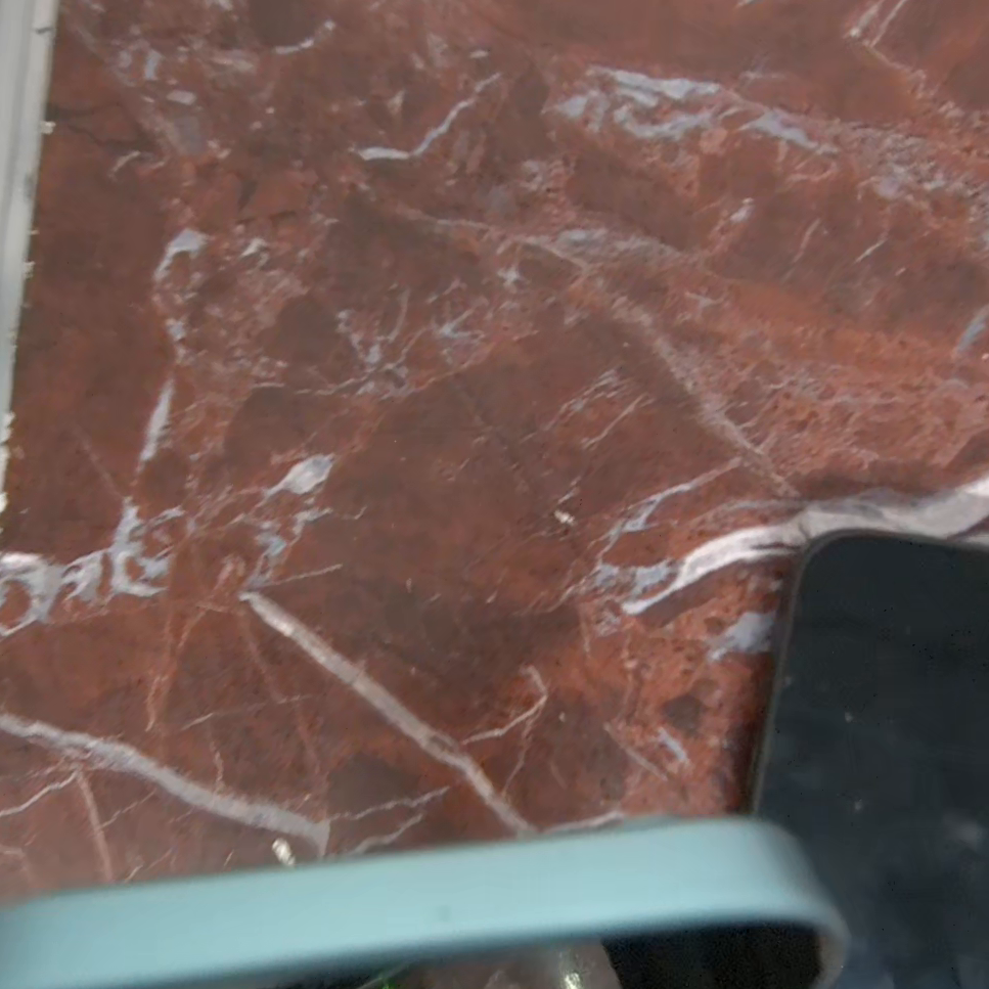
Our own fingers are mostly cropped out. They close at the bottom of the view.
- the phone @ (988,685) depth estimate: 5 in
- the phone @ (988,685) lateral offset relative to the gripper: 4 in right
